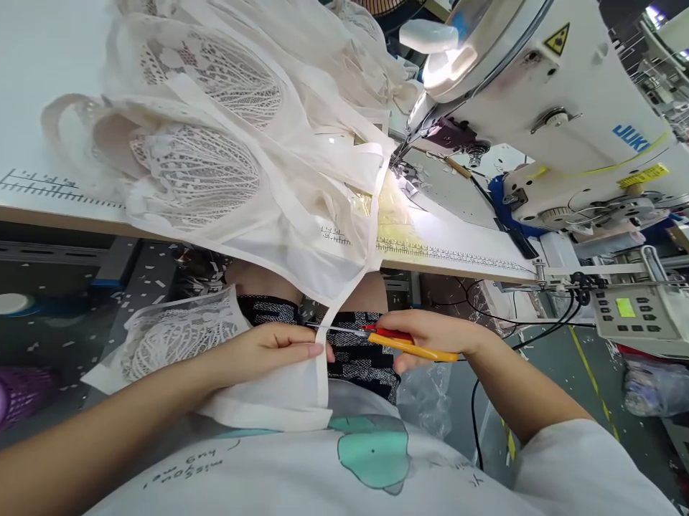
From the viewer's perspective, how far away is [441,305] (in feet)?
3.172

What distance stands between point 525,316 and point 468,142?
108.9 cm

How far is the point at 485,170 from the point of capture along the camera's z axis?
0.470 meters

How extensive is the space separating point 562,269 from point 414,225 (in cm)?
35.5

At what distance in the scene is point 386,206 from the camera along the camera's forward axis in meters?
0.312

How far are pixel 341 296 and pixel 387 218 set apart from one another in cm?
15.4

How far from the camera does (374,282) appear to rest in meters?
0.483

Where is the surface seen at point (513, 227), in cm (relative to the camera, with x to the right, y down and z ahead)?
(32.8, -7.9, 39.8)

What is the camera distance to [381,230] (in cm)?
29.3

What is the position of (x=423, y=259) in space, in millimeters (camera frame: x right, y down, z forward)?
(109, 2, 302)

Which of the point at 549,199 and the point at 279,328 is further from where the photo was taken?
the point at 549,199

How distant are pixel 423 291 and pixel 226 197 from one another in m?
1.026

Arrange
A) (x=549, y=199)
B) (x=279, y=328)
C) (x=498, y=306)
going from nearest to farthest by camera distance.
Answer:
(x=279, y=328), (x=549, y=199), (x=498, y=306)

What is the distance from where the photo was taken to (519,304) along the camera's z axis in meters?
0.919

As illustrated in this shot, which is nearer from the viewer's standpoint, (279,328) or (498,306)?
(279,328)

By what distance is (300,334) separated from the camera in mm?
230

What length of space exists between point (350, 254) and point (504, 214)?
352 millimetres

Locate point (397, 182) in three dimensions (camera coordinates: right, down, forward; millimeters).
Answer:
(79, -149, 331)

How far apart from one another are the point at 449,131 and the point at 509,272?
1.014ft

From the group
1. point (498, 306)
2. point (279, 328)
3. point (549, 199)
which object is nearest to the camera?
point (279, 328)

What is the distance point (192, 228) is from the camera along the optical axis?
0.209 m

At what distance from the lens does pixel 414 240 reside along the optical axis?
31.0cm
